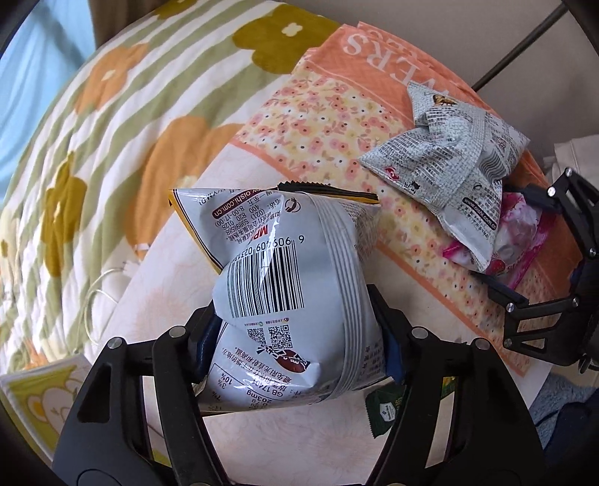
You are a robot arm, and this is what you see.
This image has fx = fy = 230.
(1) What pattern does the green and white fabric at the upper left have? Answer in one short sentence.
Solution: It has green and white stripes with large orange and olive flowers.
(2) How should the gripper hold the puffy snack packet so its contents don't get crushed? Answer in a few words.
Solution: Gently, with a light squeeze
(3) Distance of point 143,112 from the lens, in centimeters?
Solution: 36 centimeters.
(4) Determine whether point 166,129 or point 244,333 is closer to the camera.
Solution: Point 244,333.
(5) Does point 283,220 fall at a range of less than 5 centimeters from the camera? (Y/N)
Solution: N.
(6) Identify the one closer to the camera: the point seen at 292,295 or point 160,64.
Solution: The point seen at 292,295.
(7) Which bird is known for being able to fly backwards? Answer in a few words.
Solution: The hummingbird
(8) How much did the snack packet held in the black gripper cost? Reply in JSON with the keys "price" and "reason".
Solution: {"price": null, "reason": "The photo doesn't show what was paid for the packet."}
